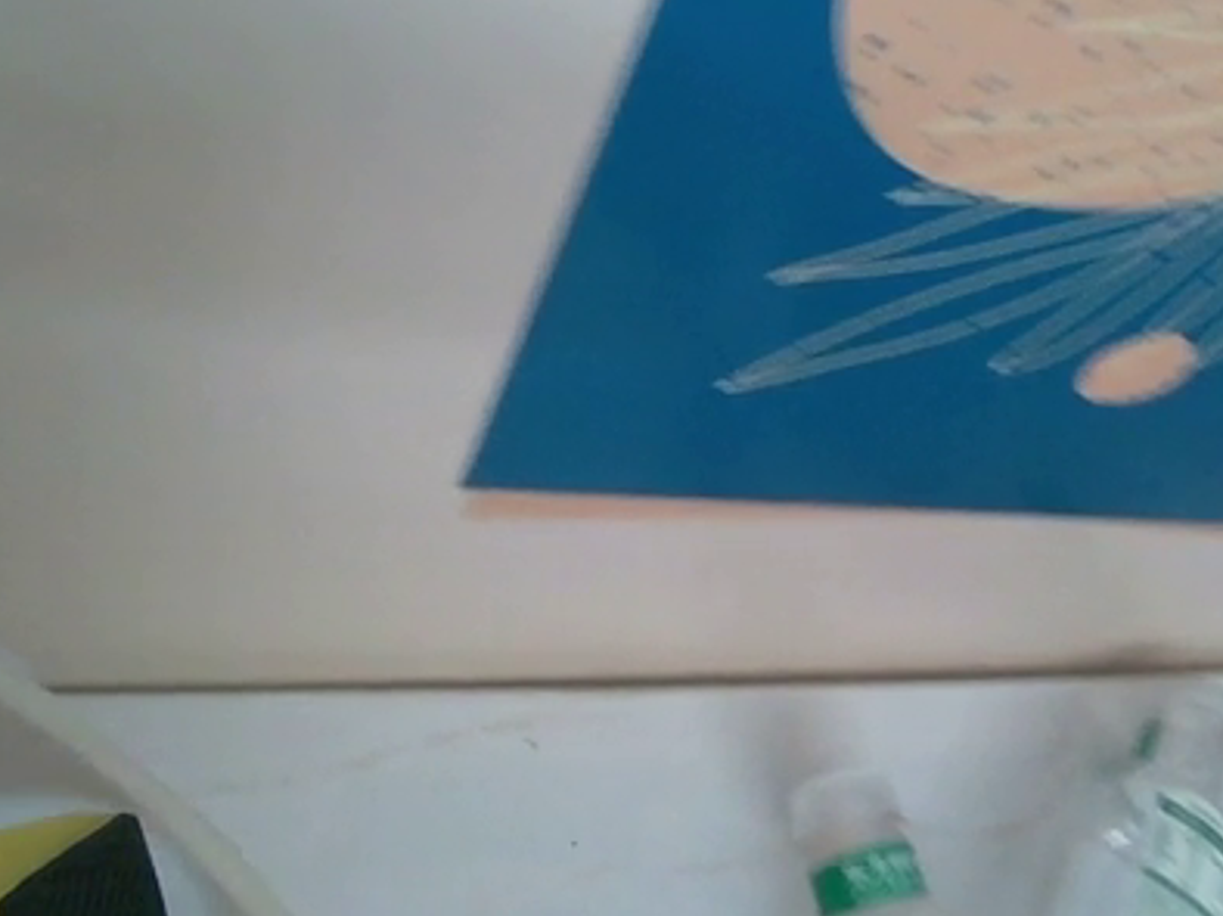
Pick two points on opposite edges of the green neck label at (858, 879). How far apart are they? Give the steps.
Real size ≈ 3.8 cm
Edges: (815, 890), (918, 866)
Apparent size = sqrt((918 - 815)^2 + (890 - 866)^2) = 106 px
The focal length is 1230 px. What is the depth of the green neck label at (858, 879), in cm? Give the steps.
Distance = focal length * real size / apparent size = 1230 * 3.8 / 106 = 44.1 cm
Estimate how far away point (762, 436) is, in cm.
36.7
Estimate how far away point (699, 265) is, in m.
0.297
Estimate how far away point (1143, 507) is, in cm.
45.6
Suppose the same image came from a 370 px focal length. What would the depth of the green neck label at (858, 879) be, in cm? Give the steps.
Distance = focal length * real size / apparent size = 370 * 3.8 / 106 = 13.3 cm
